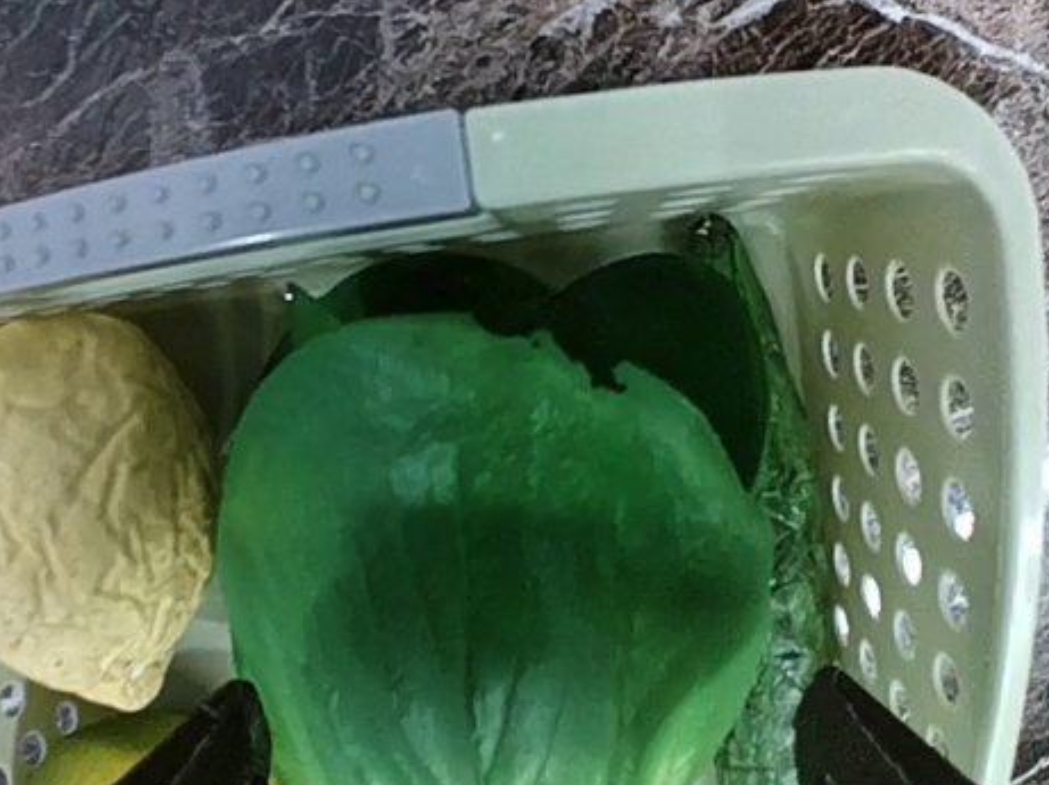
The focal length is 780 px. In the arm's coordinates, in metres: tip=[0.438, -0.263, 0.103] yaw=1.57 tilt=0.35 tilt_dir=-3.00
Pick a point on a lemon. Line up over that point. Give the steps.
Lemon: at (94, 758)
Going straight down, the gripper lands at: (536, 721)
Gap right in the picture ≈ -0.101 m
Gap up in the picture ≈ -0.048 m
Picture right, in the arm's axes = (cos(yaw), sin(yaw)) = (cos(1.57), sin(1.57)) = (0.001, 1.000)
Picture up, in the arm's axes = (-sin(yaw), cos(yaw)) = (-1.000, 0.001)
Move = gap right × picture right + gap up × picture up = -0.101 × (0.001, 1.000) + (-0.048) × (-1.000, 0.001) = (0.048, -0.101) m
New position = tip + move = (0.438, -0.263) + (0.048, -0.101) = (0.486, -0.364) m
Distance to move = √(0.048² + (-0.101)²) = 0.112 m
Lined up before moving (within 0.02 m)? 0.112 ≥ 0.02, so no
